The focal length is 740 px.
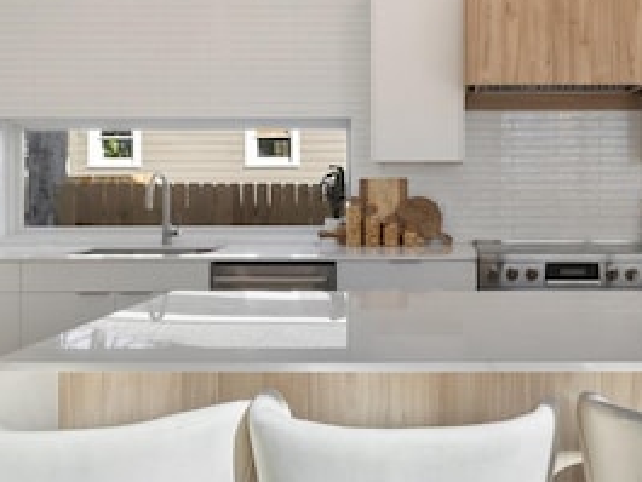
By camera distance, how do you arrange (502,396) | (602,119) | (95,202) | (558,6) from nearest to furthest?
(502,396)
(558,6)
(602,119)
(95,202)

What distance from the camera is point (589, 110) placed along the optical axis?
147 inches

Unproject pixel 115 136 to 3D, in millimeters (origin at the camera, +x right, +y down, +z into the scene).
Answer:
(-1121, -605, 4460)

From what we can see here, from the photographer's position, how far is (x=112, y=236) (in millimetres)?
4421

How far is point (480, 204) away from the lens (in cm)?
391

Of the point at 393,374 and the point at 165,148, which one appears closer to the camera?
the point at 393,374

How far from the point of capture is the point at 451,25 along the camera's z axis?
11.4 feet

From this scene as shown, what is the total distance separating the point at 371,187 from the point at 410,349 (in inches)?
99.6

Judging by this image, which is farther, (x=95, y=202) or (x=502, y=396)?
(x=95, y=202)

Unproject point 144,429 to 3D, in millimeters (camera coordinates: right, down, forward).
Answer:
(-254, 283, 1217)

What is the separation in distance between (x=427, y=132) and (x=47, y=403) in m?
2.36

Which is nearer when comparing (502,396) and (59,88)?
(502,396)

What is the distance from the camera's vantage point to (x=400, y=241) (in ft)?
12.5

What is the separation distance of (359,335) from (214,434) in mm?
457

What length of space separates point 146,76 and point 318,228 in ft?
4.05

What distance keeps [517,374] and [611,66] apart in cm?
217

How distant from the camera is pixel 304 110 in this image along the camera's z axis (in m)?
4.05

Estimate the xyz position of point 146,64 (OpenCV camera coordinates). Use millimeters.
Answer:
(-904, -966, 4187)

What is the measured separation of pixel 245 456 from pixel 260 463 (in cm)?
22

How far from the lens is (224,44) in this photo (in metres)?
4.10

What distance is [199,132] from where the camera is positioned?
436cm

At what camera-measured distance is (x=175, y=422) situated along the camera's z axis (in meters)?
1.23

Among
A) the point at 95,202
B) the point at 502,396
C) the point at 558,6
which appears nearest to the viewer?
the point at 502,396
